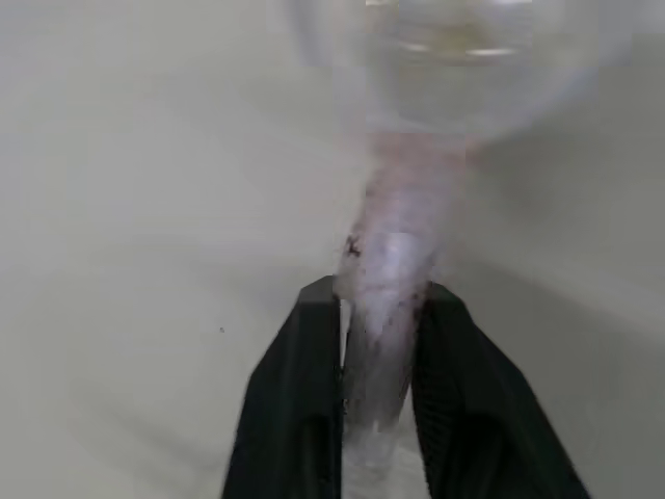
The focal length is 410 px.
Input: In this picture, how far from the camera is the rounded bowl at x=468, y=52? Tell me briefly.
Output: I'd estimate 10.9 cm.
Input: Can you tell how far the spot at x=428, y=52 is from the camera? Tell me briefly.
Output: 11.0 cm or so.
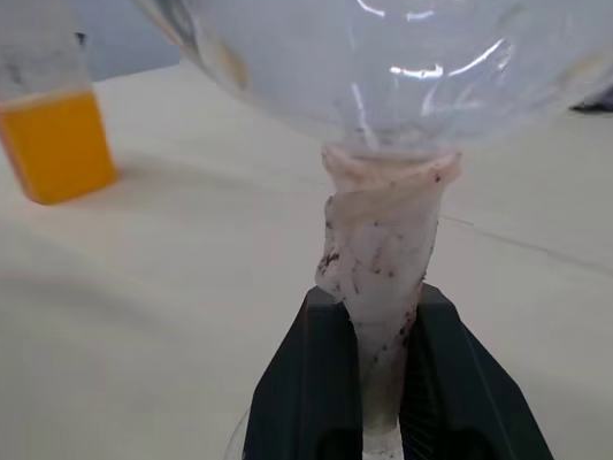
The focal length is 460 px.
Input: In this picture, how far from the camera is the spot at x=380, y=340? Tell me briefly.
Output: I'd estimate 7.2 cm.
Input: Can you tell how far the spot at x=436, y=384 is from the camera? Tell me briefly.
Output: 6.2 cm or so.
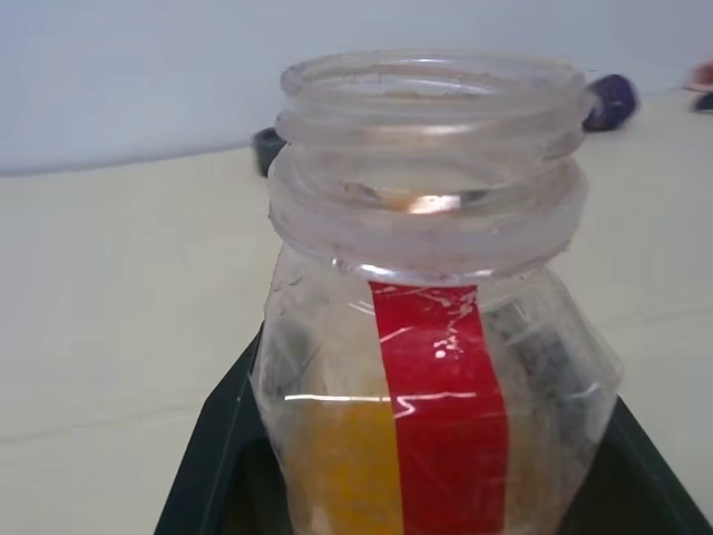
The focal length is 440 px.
Input: In this picture, how far from the camera is the spot at x=622, y=453? Tell me briefly.
Output: I'd estimate 6.5 cm.
Input: Can you tell how far the spot at x=216, y=415 is from the camera? Tell me briefly.
Output: 6.7 cm or so.
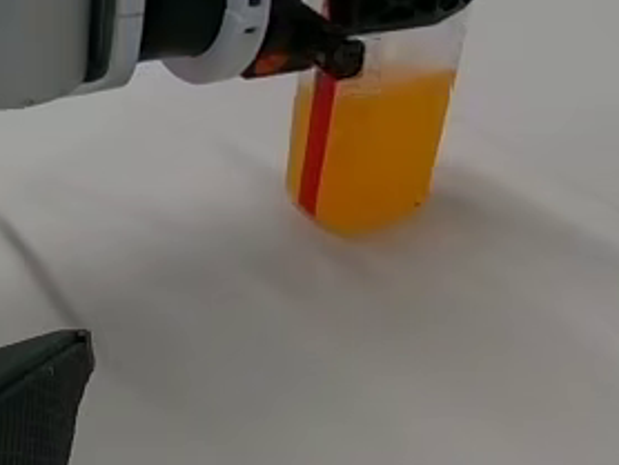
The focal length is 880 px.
Input: In this picture, how far from the camera is the spot at x=381, y=223? Tell me briefly.
Output: I'd estimate 37.5 cm.
Input: Can you tell how far the spot at x=537, y=457 is from the camera? Tell me briefly.
Output: 25.8 cm or so.
